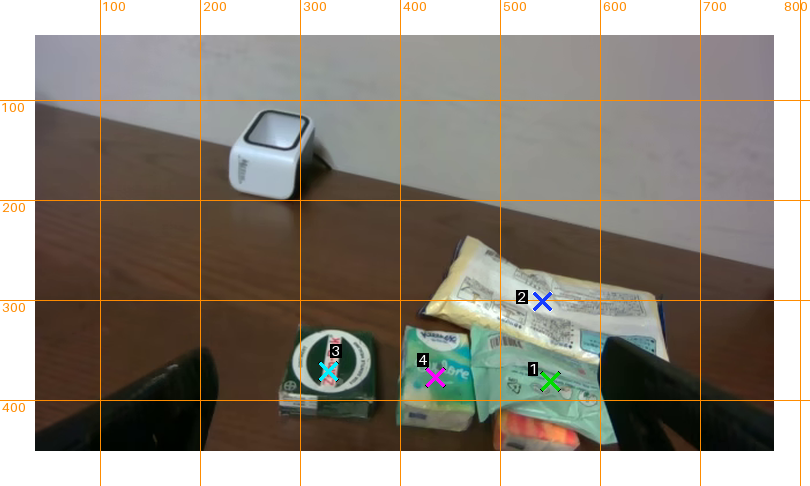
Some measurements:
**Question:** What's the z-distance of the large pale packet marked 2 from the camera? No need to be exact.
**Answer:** 35cm or so.

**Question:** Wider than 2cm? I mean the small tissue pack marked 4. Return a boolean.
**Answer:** True

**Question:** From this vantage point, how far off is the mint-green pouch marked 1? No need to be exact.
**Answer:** Around 25cm.

